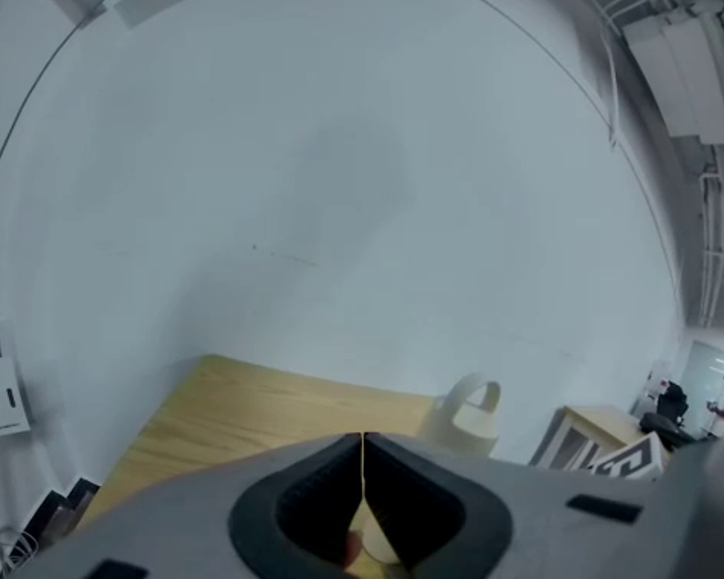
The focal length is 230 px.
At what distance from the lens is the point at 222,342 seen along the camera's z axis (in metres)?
0.42

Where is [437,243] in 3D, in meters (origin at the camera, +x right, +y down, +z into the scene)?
(0.172, -0.107, 0.515)

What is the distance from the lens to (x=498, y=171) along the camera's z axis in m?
0.53

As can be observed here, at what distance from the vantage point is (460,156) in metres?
0.50

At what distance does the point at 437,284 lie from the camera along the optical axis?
1.727 ft

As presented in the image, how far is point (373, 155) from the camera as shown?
46.0 centimetres

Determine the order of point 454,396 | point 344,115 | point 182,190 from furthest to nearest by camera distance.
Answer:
1. point 344,115
2. point 182,190
3. point 454,396

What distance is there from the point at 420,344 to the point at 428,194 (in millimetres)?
348

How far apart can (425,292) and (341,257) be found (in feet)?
0.68

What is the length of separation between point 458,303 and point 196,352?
613 millimetres

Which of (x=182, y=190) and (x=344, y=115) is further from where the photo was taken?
(x=344, y=115)

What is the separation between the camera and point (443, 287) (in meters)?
0.53

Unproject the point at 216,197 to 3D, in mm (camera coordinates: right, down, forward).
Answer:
(-281, -185, 396)

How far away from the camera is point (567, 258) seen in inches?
25.13

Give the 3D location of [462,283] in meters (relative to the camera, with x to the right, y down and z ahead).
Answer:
(0.245, -0.018, 0.542)

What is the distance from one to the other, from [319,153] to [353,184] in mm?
92

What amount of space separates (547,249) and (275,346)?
0.81 m

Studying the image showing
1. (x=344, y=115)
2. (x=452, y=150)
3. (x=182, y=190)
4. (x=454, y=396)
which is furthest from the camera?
(x=452, y=150)

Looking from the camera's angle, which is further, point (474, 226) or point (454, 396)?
point (474, 226)

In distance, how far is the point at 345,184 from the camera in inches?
17.88

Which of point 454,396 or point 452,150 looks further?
point 452,150

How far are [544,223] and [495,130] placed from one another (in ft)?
1.00

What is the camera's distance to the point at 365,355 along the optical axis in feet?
1.65
